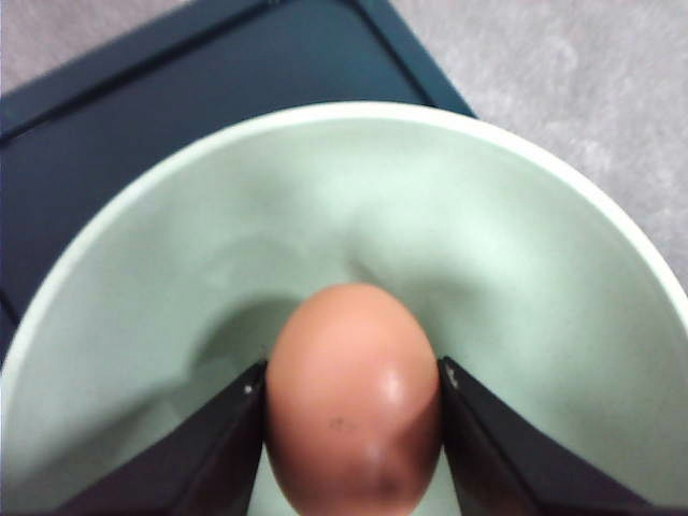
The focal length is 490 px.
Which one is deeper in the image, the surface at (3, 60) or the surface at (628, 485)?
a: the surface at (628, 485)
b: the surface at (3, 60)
b: the surface at (3, 60)
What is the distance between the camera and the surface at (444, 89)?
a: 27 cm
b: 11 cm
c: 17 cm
c: 17 cm
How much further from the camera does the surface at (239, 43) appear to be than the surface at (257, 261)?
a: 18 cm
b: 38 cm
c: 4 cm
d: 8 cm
c: 4 cm
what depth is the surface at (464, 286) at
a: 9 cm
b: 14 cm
b: 14 cm
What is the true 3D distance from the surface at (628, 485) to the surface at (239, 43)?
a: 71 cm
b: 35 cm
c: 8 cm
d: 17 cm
d: 17 cm
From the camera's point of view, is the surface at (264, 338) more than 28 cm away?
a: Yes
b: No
b: No
